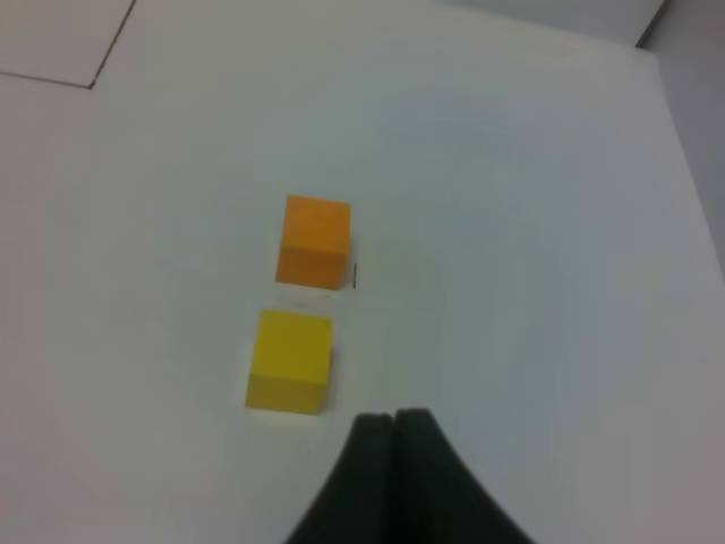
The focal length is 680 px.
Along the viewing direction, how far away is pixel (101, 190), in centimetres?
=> 44.6
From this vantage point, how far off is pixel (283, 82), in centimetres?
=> 55.1
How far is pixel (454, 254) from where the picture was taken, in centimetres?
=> 47.0
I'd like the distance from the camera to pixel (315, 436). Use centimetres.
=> 36.9
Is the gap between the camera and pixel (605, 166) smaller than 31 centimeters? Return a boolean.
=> false
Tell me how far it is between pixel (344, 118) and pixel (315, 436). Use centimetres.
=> 27.0
